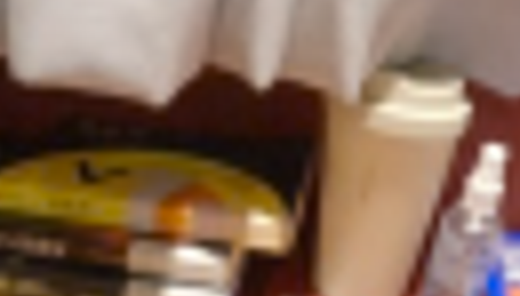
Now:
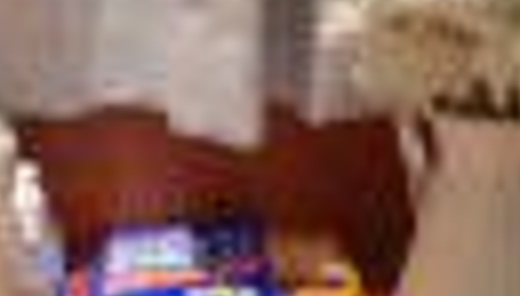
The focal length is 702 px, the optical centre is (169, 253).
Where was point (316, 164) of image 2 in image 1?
out of view
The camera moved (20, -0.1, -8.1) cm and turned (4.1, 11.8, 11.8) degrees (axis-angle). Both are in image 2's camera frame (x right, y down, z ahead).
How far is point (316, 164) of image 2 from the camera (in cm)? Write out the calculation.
Same point in image 1: out of view, so can't triangulate
Estimated depth ~ 63.9 cm
